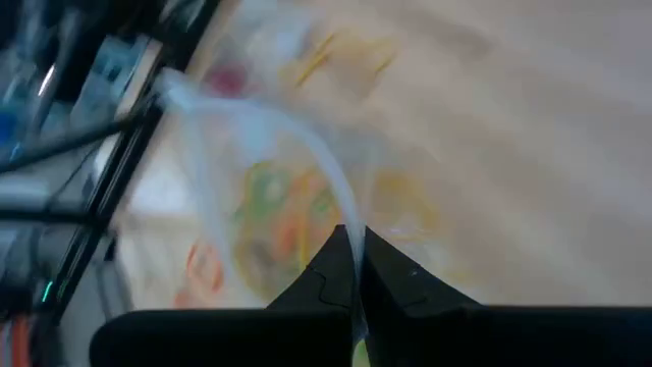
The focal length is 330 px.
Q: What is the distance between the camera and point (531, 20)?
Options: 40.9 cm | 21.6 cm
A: 21.6 cm
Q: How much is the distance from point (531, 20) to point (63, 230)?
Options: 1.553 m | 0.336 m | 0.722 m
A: 0.722 m
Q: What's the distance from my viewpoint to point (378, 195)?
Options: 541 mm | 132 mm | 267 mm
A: 267 mm
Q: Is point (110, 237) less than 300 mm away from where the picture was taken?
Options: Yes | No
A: No
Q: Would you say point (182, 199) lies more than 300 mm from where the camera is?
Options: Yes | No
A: Yes
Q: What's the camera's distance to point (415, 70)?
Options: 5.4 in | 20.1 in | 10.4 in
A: 10.4 in
